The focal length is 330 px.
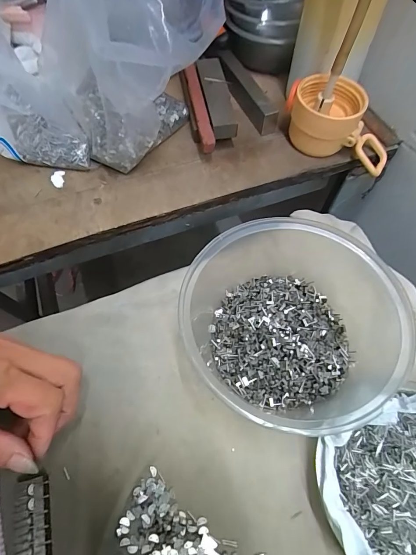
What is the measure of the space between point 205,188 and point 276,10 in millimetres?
193

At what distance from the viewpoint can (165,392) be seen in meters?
0.24

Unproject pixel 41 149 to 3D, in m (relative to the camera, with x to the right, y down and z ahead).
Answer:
(-0.158, -0.122, 0.315)

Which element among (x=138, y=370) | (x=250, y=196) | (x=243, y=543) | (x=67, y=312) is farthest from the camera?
(x=250, y=196)

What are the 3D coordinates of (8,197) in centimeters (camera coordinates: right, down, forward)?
(-18.3, -7.3, 30.4)

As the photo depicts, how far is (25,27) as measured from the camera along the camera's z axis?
13.86 inches

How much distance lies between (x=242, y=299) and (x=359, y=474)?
143mm

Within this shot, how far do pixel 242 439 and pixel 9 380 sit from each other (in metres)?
0.15

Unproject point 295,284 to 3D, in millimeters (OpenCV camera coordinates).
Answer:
(71, 6, 271)

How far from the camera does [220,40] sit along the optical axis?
369 mm

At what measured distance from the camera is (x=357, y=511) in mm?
208

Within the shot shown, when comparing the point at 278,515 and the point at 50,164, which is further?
the point at 50,164

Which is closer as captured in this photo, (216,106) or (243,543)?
(243,543)

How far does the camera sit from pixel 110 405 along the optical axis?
24.4 cm

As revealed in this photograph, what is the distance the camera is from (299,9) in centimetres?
31.6

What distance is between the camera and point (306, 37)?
0.33 m

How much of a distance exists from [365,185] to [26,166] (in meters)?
0.36

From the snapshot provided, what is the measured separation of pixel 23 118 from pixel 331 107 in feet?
0.97

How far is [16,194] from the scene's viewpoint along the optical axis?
0.31 meters

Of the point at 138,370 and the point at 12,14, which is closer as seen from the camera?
the point at 138,370

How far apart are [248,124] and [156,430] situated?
30.4 centimetres

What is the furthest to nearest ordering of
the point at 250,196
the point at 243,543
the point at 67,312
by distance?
the point at 250,196
the point at 67,312
the point at 243,543

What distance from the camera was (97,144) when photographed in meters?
0.31
